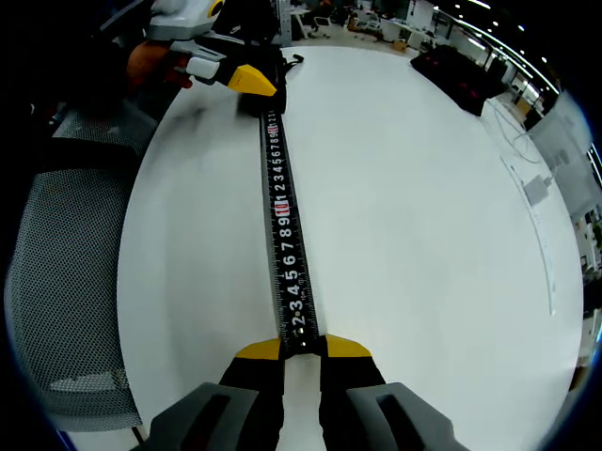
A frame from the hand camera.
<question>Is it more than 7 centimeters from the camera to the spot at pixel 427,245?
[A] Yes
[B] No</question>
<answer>[A]</answer>
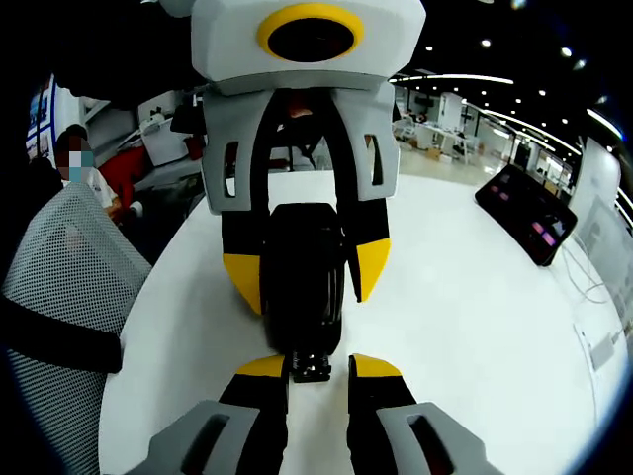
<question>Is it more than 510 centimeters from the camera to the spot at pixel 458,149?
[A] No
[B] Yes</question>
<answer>[A]</answer>
